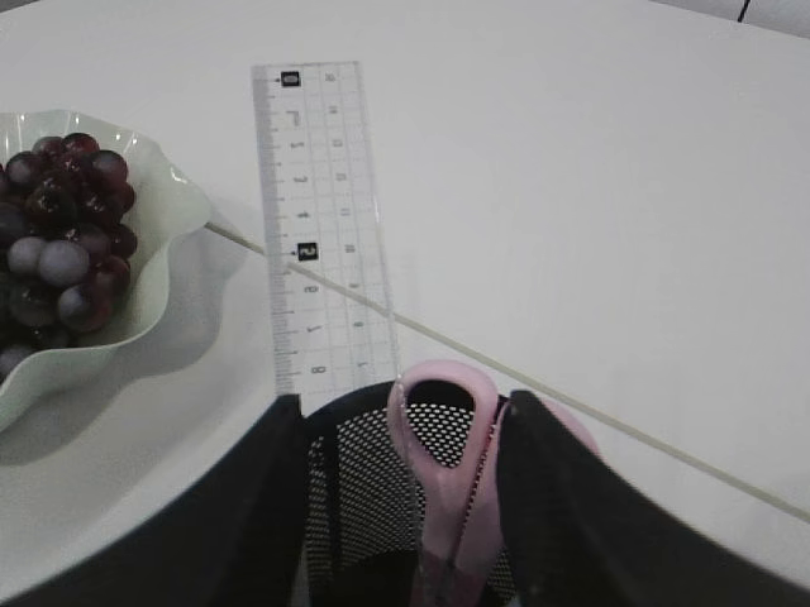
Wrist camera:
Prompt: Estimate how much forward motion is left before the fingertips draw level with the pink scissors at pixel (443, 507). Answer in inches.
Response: 0.7 inches

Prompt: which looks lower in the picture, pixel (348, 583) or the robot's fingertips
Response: Pixel (348, 583)

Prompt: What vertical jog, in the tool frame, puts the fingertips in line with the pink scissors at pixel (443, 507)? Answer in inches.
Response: Down by 1.7 inches

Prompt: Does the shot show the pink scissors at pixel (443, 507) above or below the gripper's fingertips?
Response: Below

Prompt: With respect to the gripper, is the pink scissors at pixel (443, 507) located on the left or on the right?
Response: Right

